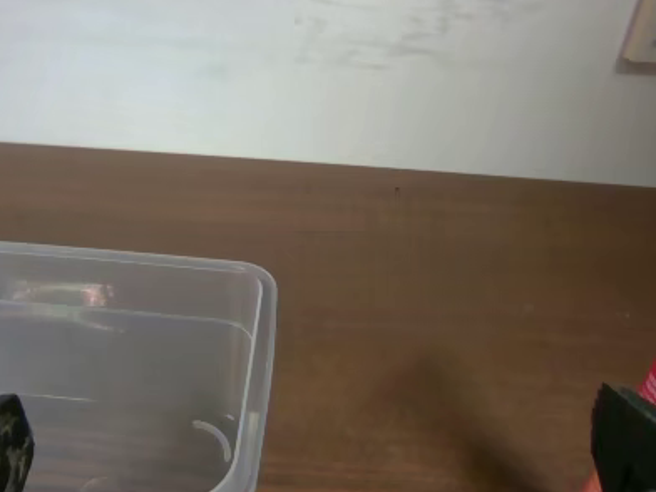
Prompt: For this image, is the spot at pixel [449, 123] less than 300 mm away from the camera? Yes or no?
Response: No.

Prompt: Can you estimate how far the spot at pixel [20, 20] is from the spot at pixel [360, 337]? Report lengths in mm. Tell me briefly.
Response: Around 482 mm.

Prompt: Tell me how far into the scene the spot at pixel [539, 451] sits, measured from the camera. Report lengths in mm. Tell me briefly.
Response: 314 mm.

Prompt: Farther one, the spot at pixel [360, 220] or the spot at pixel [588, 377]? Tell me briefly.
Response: The farther one is the spot at pixel [360, 220].

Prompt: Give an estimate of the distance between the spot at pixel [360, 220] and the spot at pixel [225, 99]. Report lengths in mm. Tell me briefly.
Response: I get 211 mm.

